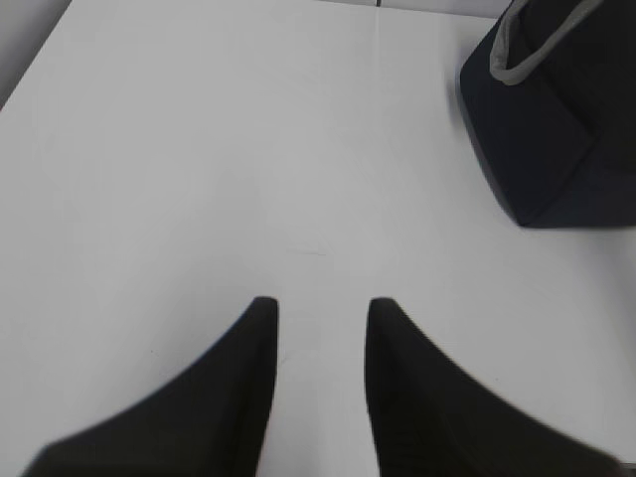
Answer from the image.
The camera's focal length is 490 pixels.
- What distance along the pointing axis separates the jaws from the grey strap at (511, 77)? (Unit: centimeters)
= 39.2
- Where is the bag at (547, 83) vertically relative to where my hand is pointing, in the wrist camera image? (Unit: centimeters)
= up by 3.0
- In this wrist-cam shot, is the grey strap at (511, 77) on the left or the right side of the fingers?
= right
